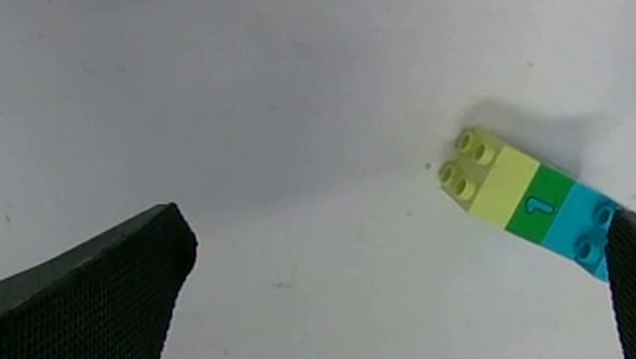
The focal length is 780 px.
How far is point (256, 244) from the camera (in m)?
0.299
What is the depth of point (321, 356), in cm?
33.6
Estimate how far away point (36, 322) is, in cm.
9.2
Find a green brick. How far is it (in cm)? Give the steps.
Location: (533, 217)
Endpoints: (522, 236), (558, 172)
Size in pixels = sqrt((558 - 522)**2 + (236 - 172)**2) = 73 px
Actual size ~ 3.0 cm
Depth = focal length * actual size / size in pixels = 780 * 3.0 / 73 = 32.1 cm
